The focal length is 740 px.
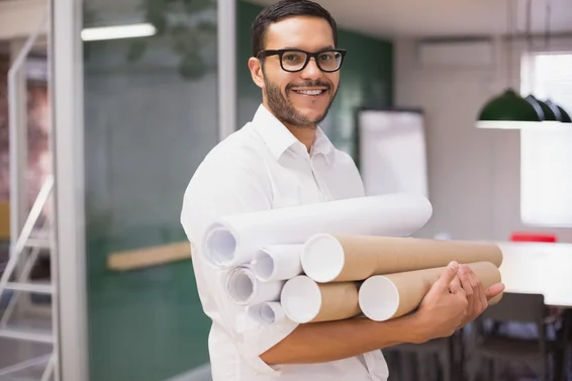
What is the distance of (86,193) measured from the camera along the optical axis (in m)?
3.57

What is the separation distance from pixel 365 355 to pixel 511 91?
4069 mm

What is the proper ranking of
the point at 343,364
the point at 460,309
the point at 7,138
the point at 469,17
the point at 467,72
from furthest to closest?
the point at 467,72 → the point at 469,17 → the point at 7,138 → the point at 343,364 → the point at 460,309

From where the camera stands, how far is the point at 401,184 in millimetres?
8226

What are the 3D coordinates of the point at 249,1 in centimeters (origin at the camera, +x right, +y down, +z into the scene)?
(-30, -153, 604)

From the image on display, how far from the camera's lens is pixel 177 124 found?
13.8 ft

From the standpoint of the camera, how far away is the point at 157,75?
404cm

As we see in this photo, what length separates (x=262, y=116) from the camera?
1.32 m

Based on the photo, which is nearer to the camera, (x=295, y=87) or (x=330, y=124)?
(x=295, y=87)

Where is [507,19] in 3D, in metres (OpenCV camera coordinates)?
(2.16, -1.66, 7.24)

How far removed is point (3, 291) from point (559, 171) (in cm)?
593

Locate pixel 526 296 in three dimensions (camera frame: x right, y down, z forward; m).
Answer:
(1.14, 0.51, 3.53)

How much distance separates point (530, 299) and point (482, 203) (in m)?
5.12

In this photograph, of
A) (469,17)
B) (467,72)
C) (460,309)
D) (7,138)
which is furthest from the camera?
(467,72)

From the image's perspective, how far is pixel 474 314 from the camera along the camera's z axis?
46.1 inches

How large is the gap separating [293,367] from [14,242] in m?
3.77

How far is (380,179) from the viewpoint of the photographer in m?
8.05

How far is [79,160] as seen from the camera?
353cm

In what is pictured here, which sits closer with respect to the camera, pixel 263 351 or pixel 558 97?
pixel 263 351

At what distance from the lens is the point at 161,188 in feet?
13.4

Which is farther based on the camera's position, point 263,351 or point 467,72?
point 467,72

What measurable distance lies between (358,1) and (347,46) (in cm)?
149

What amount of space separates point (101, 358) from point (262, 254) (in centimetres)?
301
